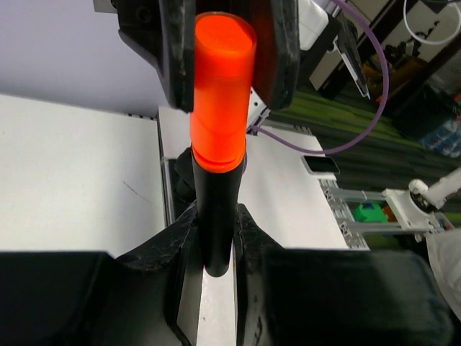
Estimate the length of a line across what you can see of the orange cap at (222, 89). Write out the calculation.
Physical size ≈ 4.2 cm
Edge pixels: (218, 172), (226, 14)
Size in the image = √((226 − 218)² + (172 − 14)²) = 158 px
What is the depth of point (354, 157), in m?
2.892
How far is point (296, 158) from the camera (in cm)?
95.0
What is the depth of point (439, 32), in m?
3.452
